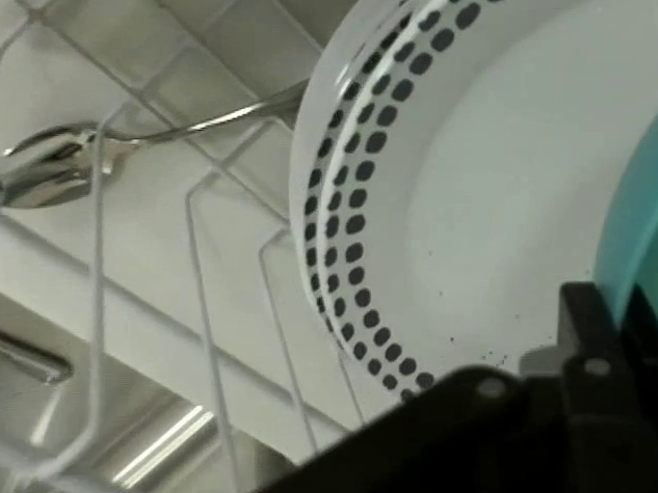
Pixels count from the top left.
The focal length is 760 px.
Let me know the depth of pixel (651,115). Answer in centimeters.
27.2 cm
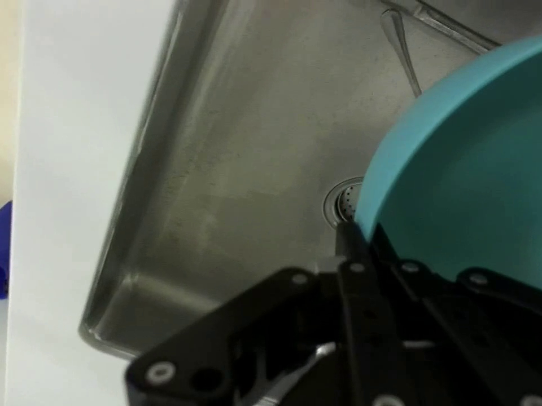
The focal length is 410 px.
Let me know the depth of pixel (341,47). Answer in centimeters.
41.5 cm
